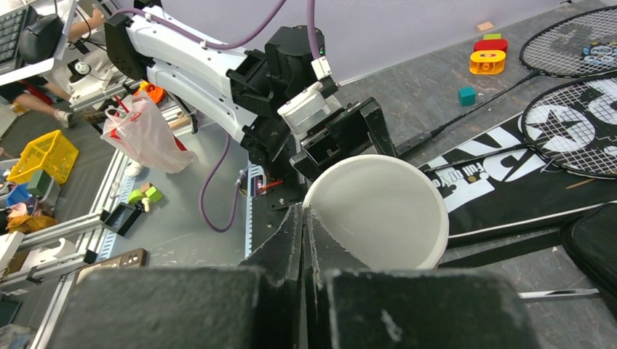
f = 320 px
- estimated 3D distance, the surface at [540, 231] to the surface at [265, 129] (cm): 44
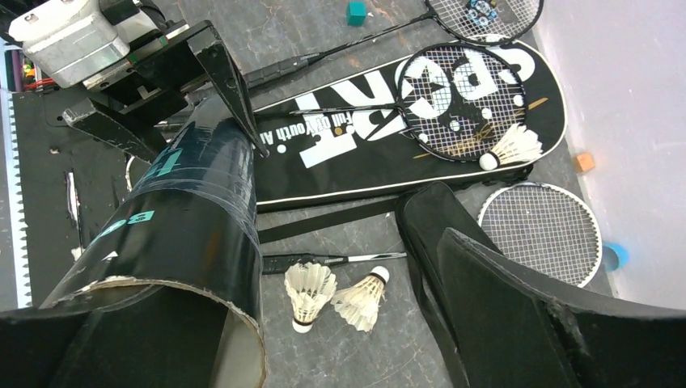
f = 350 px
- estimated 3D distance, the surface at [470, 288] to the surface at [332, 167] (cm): 40
